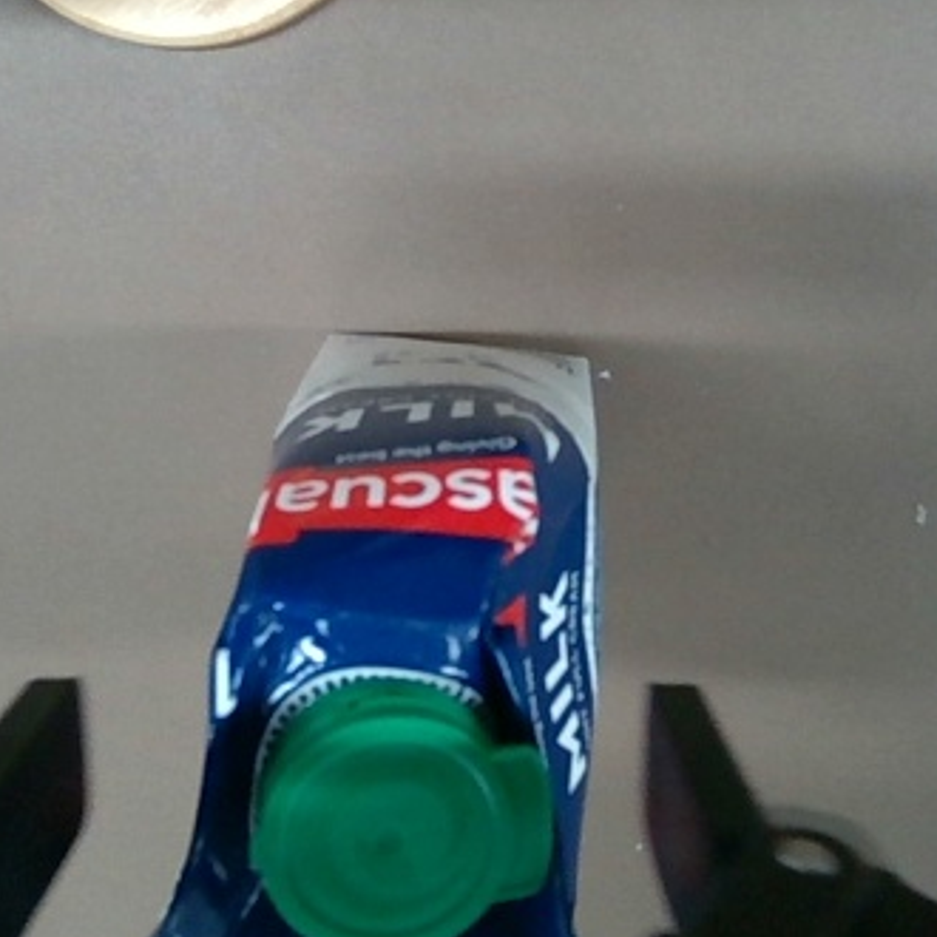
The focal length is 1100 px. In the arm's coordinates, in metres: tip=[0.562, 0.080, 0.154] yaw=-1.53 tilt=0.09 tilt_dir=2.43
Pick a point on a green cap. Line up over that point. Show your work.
Green cap: at (407, 822)
Going straight down, the gripper lands at: (363, 760)
Gap right in the image: about 0.011 m
Gap up in the image: about 0.014 m (as if seen from straight overhead; perspective puts the point's pixel below the landing spot)
Image right, in the arm's axes = (cos(yaw), sin(yaw)) = (cos(-1.53), sin(-1.53)) = (0.041, -0.999)
Image up, in the arm's axes = (-sin(yaw), cos(yaw)) = (0.999, 0.041)
Move = gap right * image right + gap up * image up = 0.011 * (0.041, -0.999) + 0.014 * (0.999, 0.041) = (0.014, -0.010) m
Goal = tip + move = (0.562, 0.080) + (0.014, -0.010) = (0.576, 0.070) m
Length of the move = sqrt(0.014^2 + (-0.010)^2) = 0.017 m
Lined up before moving (within 0.02 m)? 0.017 < 0.02, so yes
